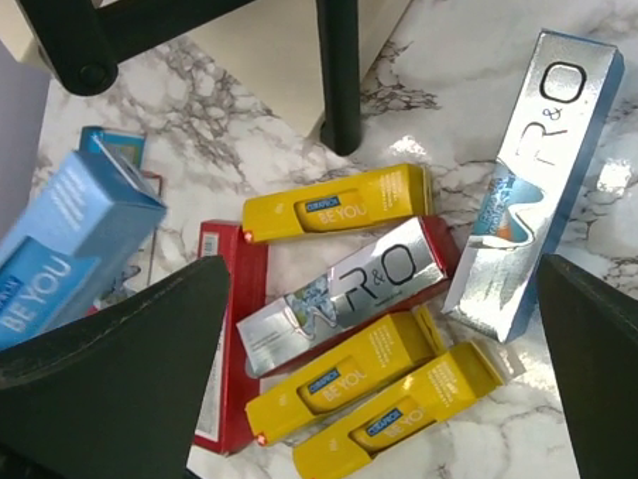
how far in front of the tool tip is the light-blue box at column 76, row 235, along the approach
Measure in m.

About 0.059 m.

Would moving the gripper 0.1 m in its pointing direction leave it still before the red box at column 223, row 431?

No.

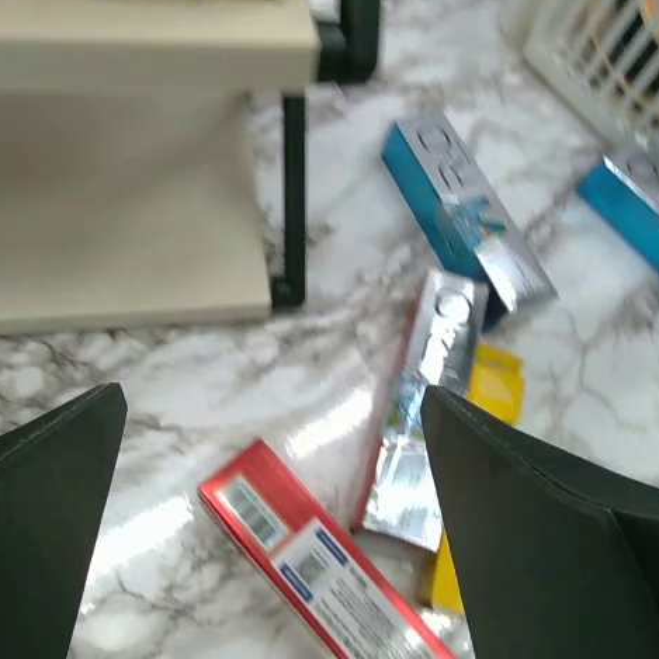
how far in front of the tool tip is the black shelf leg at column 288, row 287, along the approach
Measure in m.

About 0.191 m.

